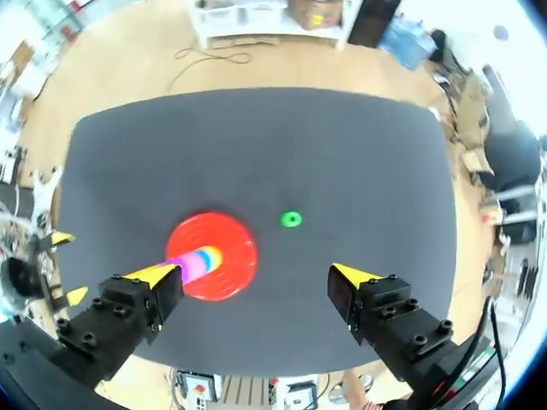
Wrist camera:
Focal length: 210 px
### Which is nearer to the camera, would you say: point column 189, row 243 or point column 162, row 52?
Point column 189, row 243

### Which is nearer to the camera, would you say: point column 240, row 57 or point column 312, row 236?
Point column 312, row 236

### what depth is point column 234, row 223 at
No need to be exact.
About 37 centimetres

